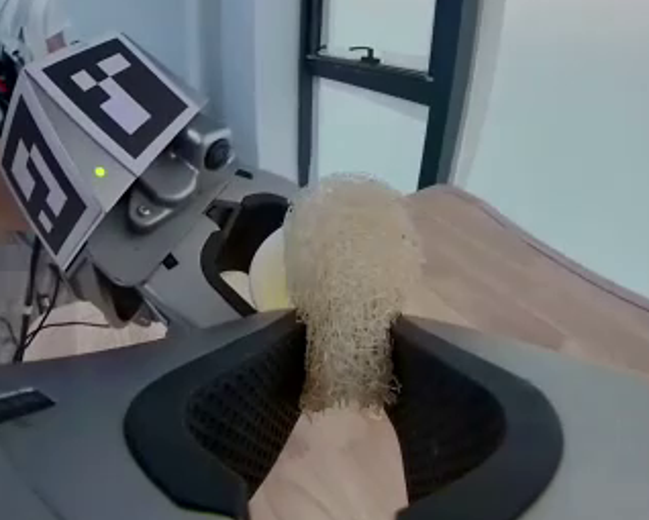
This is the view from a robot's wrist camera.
I'm trying to tell which is farther from the camera, the spot at (264, 119) or the spot at (294, 172). Reply in plain English.

The farther one is the spot at (294, 172).

What depth would a depth sensor at the camera report for the spot at (270, 135)? (Unit: cm) Roughly is fine. Reply in plain English.

It's about 145 centimetres away.

How far from the camera would you say the spot at (90, 43) is? (Unit: cm) Roughly is fine. Reply in plain English.

10 centimetres, roughly.

the spot at (258, 7) further from lens than the spot at (109, 9)

no

How far do you reckon the spot at (80, 19) is from the spot at (264, 119)? (Unit: cm) Roughly is fine. Reply in plain English.

It comes to 138 centimetres.

Can you tell if the spot at (80, 19) is more than 76 centimetres away from the camera?

yes

Checking: how far is the spot at (294, 172) from the spot at (270, 135)? (Unit: cm) Roughly is fine. Reply in plain English.

Best guess: 27 centimetres.

